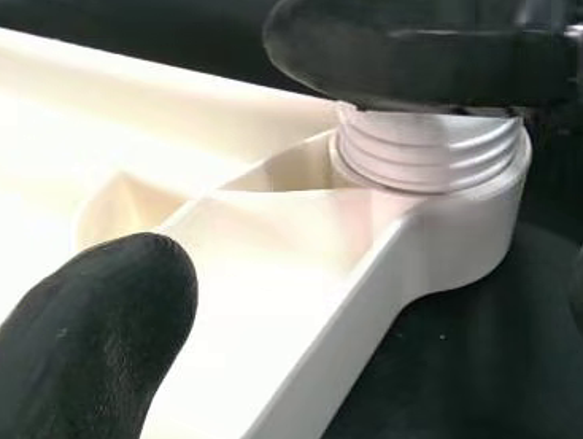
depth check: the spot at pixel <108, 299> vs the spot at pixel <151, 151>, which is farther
The spot at pixel <151, 151>.
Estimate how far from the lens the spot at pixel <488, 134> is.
149 millimetres.
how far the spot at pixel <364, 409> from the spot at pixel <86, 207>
96 millimetres.
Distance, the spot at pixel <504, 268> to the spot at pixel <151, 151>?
112 millimetres.
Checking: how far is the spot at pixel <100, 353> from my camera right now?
72 millimetres.
